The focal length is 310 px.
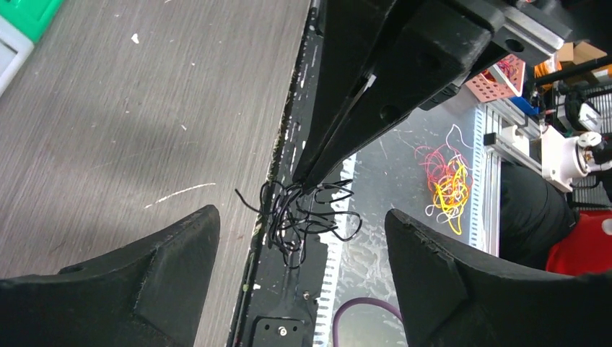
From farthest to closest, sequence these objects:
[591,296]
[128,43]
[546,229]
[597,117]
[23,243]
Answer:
[597,117] > [546,229] > [128,43] > [23,243] > [591,296]

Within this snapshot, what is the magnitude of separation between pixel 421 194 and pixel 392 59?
0.508 metres

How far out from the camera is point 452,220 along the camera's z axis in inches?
24.18

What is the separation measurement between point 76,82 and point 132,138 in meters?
0.071

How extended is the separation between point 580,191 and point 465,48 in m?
4.275

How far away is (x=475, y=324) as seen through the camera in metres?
0.068

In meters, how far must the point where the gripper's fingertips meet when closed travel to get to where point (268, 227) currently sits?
0.259

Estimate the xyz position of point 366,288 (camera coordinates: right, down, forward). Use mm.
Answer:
(93, 172, 472)

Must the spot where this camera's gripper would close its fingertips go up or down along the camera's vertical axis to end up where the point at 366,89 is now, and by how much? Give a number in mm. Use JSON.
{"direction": "up", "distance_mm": 53}

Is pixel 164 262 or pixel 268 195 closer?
pixel 164 262

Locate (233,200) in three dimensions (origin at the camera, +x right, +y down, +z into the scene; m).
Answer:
(-0.087, 0.030, 0.377)

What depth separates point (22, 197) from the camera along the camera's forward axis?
0.886 ft

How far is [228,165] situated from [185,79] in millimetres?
112

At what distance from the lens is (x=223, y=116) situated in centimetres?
38.2

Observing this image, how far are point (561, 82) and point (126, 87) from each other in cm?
418.6

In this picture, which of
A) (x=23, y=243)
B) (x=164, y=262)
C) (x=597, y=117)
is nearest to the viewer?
(x=164, y=262)

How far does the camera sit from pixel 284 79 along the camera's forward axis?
1.443 ft

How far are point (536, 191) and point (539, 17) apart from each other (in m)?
0.849

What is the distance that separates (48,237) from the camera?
277mm

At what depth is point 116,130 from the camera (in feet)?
1.038

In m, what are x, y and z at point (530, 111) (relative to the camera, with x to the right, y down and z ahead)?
(2.120, -0.602, 2.916)

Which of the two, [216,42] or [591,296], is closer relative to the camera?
[591,296]

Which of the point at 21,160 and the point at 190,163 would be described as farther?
the point at 190,163

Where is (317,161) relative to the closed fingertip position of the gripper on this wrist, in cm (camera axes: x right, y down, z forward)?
(0.8, -2.5, 1.2)

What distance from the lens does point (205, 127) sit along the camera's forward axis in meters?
0.369

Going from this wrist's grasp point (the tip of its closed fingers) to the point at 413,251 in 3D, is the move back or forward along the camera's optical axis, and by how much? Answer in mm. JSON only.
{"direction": "back", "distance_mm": 43}

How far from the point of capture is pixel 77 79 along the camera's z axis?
30.3cm
